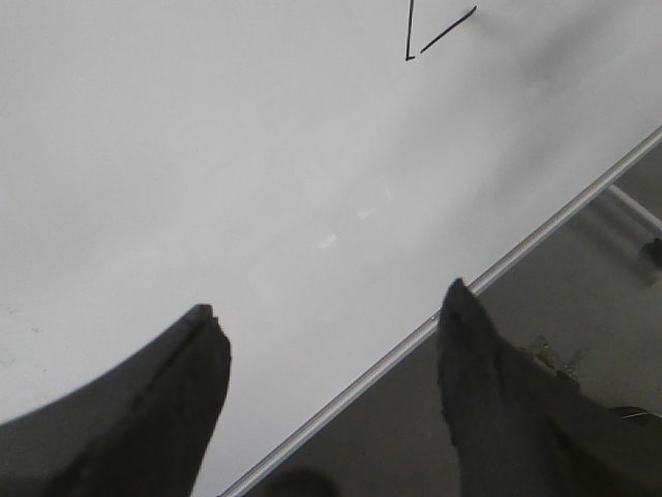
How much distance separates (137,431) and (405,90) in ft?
1.13

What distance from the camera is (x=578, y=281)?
1.12 m

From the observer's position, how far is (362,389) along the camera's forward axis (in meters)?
0.46

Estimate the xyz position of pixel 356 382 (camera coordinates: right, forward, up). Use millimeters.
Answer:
(22, 456, -138)

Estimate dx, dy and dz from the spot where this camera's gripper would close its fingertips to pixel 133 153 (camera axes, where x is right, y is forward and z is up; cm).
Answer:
(-11.6, 18.7, 7.6)

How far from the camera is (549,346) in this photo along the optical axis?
1068mm

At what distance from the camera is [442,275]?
1.515 ft

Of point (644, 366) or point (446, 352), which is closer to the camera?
point (446, 352)

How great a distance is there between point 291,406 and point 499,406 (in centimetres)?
37.4

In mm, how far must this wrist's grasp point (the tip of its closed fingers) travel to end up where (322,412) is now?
356

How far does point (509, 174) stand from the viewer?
45.7 centimetres

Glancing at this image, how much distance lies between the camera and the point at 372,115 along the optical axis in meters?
0.37

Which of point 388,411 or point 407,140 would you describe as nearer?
point 407,140

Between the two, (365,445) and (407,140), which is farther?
(365,445)

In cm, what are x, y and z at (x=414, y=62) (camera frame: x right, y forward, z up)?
(6.0, 37.2, 12.0)

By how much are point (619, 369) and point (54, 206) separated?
108.5 cm

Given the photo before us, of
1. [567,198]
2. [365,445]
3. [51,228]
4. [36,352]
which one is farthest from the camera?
[365,445]

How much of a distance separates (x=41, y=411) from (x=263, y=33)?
0.930 feet

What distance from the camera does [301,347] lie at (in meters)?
0.41

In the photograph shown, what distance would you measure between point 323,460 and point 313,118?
0.85 metres

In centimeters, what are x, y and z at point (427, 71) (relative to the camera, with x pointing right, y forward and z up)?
(7.1, 38.0, 11.5)

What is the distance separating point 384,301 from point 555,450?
379 mm

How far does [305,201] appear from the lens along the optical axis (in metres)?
0.37

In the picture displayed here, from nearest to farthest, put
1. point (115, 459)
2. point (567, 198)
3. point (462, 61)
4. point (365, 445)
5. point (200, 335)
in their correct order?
point (115, 459) < point (200, 335) < point (462, 61) < point (567, 198) < point (365, 445)

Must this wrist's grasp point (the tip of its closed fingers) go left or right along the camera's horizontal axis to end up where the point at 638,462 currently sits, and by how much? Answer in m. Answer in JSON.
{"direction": "right", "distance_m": 0.035}

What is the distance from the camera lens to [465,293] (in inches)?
4.62

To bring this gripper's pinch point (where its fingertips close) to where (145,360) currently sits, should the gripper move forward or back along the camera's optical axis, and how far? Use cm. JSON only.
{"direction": "back", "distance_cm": 3.1}
